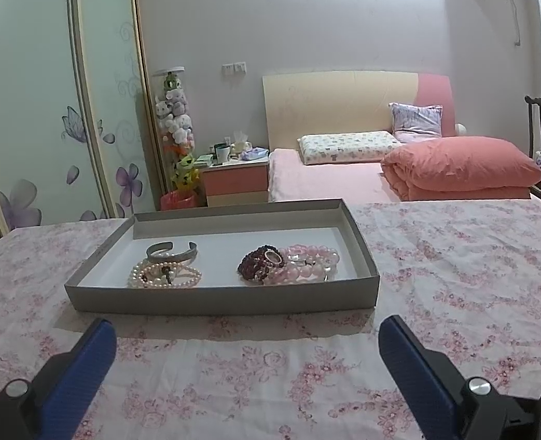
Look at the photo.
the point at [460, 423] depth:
5.7 cm
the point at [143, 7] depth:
193.3 cm
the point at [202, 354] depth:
24.6 cm
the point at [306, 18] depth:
199.1 cm
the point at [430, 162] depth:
115.8 cm
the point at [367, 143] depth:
193.6 cm
